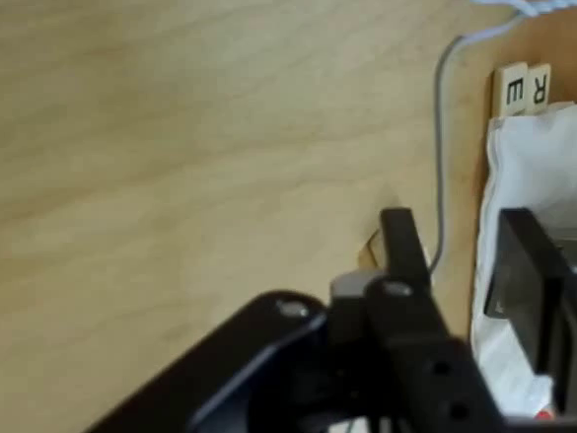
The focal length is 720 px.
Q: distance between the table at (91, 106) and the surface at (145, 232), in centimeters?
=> 3.3 centimetres
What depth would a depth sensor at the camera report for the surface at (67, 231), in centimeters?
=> 15.3 centimetres
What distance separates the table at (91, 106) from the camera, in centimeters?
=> 14.8 centimetres
